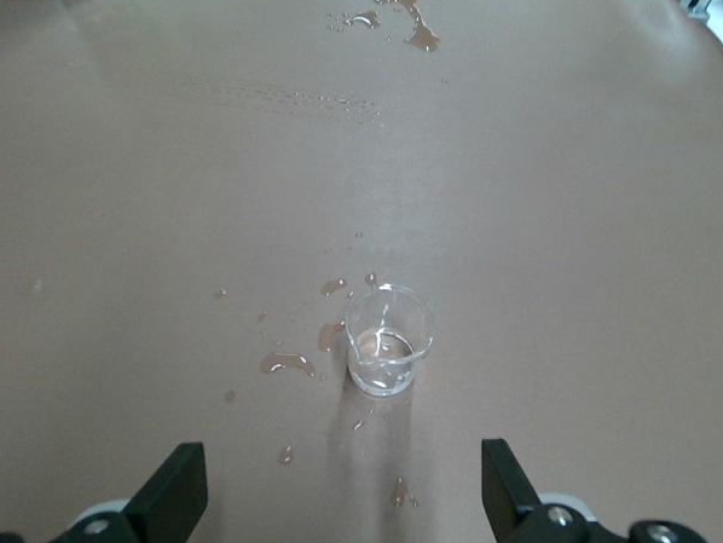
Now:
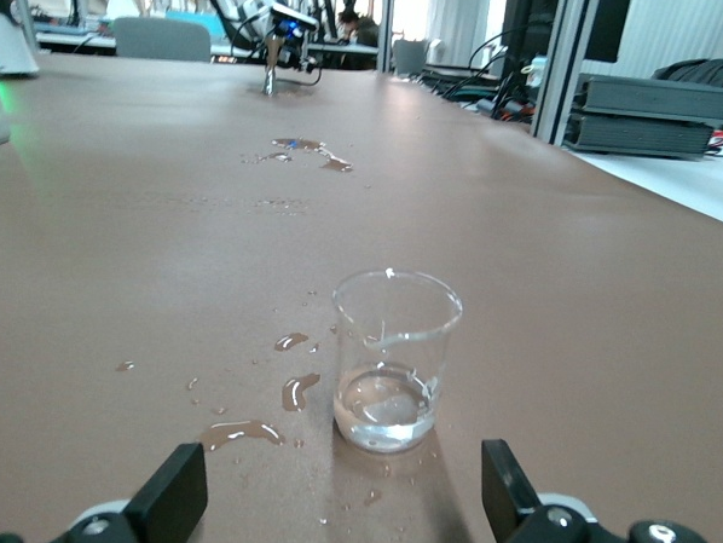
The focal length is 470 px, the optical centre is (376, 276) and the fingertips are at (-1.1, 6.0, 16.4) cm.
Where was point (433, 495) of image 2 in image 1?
[396, 431]
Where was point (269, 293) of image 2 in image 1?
[326, 230]
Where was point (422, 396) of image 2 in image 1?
[407, 365]
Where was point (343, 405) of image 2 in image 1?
[354, 356]
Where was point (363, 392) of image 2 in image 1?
[369, 347]
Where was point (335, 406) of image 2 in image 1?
[349, 355]
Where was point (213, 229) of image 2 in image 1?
[290, 141]
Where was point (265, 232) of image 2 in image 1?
[334, 149]
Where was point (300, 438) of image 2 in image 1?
[324, 373]
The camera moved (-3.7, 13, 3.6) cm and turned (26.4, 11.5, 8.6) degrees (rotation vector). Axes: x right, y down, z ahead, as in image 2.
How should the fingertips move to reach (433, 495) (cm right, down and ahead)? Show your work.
In image 1: (396, 431)
Lens distortion: small
Without the rotation = (396, 431) rotated by (-26.4, -11.5, -8.6) degrees = (342, 744)
Disparity in y = 744 − 495 = 249 px
Pixels from centre = 744 − 276 = 468 px
Depth = (focal length × move down − pixels from centre × move ahead) / disparity = (470 × 13 − 468 × 3.6) / 249 = (6110 − 1684.8) / 249 = 4425.2 / 249 = 17.8 cm
Right of the camera = (x − centre x) × depth / focal length = (433 − 376) × 17.8 / 470 = 2.2 cm
Down from the camera = (y − centre y) × depth / focal length = (495 − 276) × 17.8 / 470 = 8.3 cm
Offset = (right, down, depth) − fingertips = (2.2, 8.3, 17.8) − (-1.1, 6.0, 16.4) = (3.3, 2.3, 1.4) cm
Is that point where the fingertips would close? no
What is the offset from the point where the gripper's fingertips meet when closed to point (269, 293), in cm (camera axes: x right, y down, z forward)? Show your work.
In image 1: (326, 230)
Lens distortion: small
Without the rotation = (326, 230) rotated by (-26.4, -11.5, -8.6) degrees = (229, 475)
Disparity in y = 475 − 293 = 182 px
Pixels from centre = 475 − 276 = 199 px
Depth = (focal length × move down − pixels from centre × move ahead) / disparity = (470 × 13 − 199 × 3.6) / 182 = (6110 − 716.4) / 182 = 5393.6 / 182 = 29.6 cm
Right of the camera = (x − centre x) × depth / focal length = (269 − 376) × 29.6 / 470 = -6.7 cm
Down from the camera = (y − centre y) × depth / focal length = (293 − 276) × 29.6 / 470 = 1.1 cm
Offset = (right, down, depth) − fingertips = (-6.7, 1.1, 29.6) − (-1.1, 6.0, 16.4) = (-5.6, -4.9, 13.2) cm
Is that point where the fingertips would close? no
